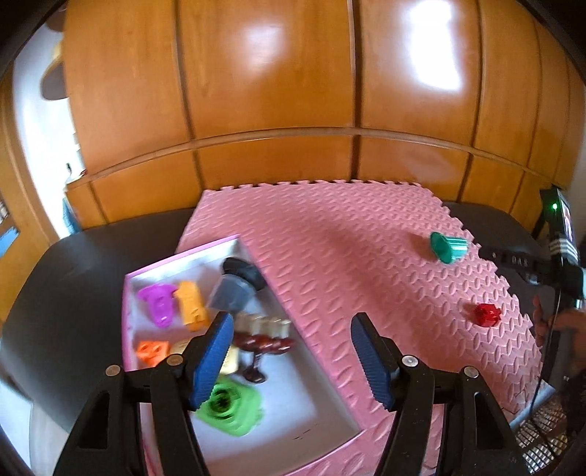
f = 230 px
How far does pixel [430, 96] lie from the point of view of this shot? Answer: 367mm
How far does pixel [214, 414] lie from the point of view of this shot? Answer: 140mm
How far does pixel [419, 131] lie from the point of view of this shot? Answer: 436mm
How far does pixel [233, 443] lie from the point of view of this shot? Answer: 146mm
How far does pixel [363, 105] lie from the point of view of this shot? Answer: 403mm
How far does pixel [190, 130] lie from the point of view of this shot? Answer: 418mm
